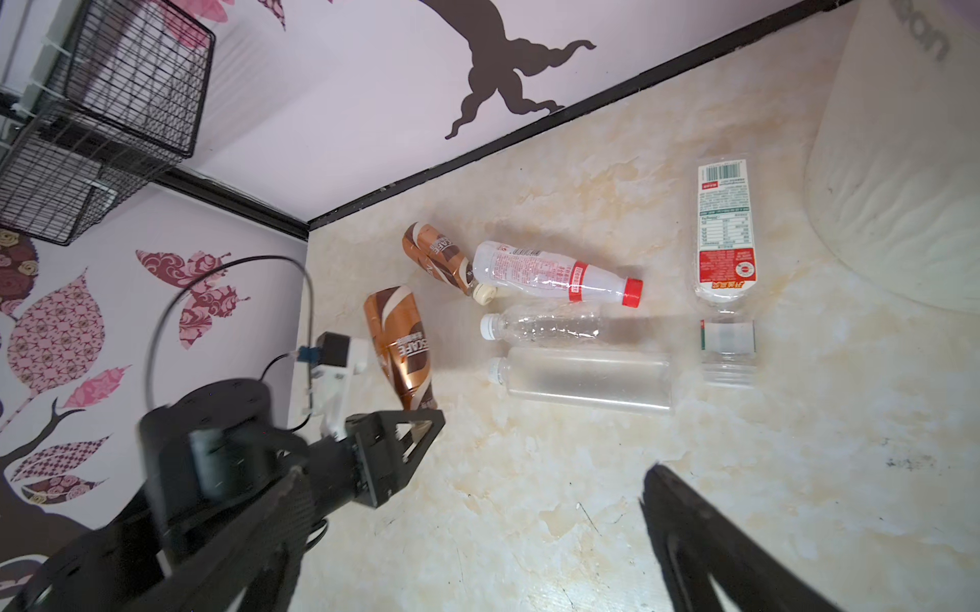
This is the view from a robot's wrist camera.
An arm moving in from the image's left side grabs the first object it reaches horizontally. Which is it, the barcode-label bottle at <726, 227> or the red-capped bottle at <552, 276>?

the red-capped bottle

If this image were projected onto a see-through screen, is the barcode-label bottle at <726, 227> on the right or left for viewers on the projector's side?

right

